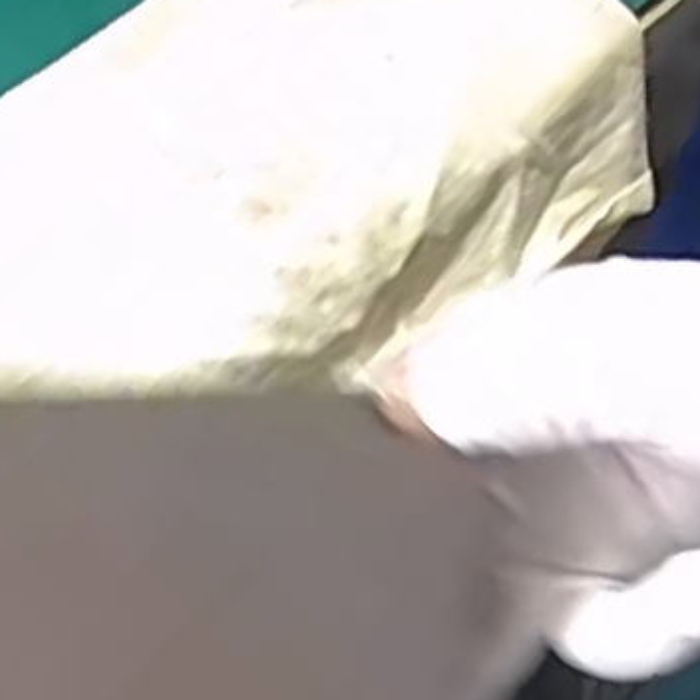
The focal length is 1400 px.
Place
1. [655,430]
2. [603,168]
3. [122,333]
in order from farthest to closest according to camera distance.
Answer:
[603,168], [122,333], [655,430]

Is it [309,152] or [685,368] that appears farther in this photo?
[309,152]

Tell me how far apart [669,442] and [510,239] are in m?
0.156

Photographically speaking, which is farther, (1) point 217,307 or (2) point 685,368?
(1) point 217,307

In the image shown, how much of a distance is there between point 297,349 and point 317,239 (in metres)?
0.029

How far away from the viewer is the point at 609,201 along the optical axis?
404 millimetres

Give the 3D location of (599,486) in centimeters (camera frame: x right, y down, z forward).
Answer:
(4.8, 2.6, 26.6)

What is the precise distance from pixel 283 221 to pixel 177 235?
2.7cm

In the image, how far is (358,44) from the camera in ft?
1.240

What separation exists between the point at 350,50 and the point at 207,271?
2.89 inches

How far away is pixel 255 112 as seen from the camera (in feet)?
1.215

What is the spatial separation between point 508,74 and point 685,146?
17.35 inches

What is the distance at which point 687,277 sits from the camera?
0.258 meters

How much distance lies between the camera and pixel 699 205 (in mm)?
811

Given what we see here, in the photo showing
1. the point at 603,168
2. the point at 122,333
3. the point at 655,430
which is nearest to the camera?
the point at 655,430

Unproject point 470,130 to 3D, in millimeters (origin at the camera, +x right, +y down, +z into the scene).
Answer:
(32, -59, 370)

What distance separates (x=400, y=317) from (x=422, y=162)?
4.3cm

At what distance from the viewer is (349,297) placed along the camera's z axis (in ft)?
1.190

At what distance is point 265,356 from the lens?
1.170ft

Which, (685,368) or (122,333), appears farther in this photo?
(122,333)

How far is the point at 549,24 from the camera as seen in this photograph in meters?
0.379

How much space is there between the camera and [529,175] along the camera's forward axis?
0.383 metres

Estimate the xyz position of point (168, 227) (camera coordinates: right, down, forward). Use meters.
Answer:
(-0.046, -0.031, 0.359)
